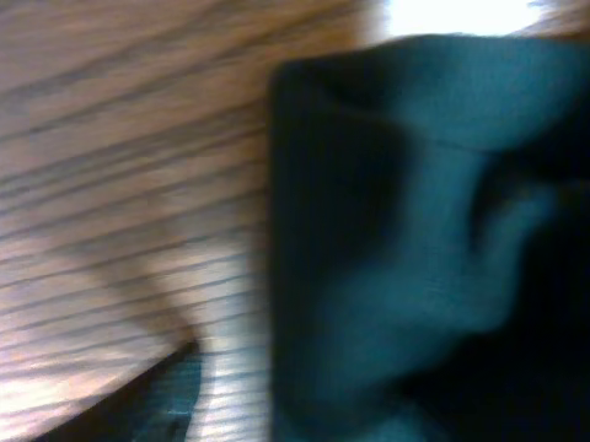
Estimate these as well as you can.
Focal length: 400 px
Straight-line range from the fingertips to the black fabric at <504, 179>: 5.6 cm.
